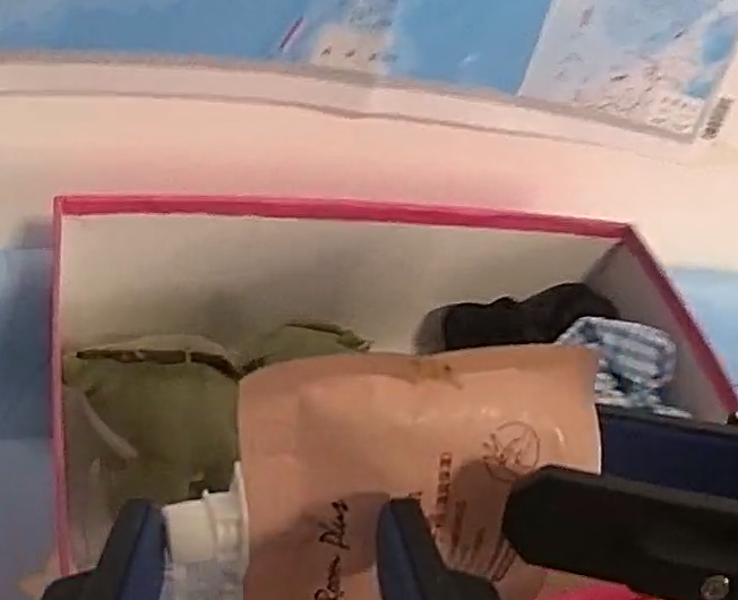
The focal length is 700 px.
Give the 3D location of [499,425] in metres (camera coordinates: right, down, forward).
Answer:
(0.023, 0.022, 0.121)

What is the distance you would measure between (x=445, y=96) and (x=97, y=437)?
20.5 centimetres

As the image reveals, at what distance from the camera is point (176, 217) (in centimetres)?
25.9

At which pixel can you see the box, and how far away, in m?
[344,214], 0.286 m

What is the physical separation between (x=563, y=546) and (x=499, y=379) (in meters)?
0.03

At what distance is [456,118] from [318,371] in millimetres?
225

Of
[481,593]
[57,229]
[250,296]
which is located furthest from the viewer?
[250,296]

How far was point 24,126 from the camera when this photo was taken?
0.819 feet

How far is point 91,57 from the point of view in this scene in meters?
0.24

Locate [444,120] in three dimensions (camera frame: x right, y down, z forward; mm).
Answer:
(36, -83, 315)

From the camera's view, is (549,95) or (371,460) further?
(549,95)

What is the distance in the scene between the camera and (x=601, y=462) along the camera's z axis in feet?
0.43

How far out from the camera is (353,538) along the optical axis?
11.6 centimetres

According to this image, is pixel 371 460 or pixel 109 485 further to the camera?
pixel 109 485

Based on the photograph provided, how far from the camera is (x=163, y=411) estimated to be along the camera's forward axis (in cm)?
23.2

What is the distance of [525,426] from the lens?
122mm

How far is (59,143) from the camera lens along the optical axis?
260 mm

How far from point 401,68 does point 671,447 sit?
0.685ft
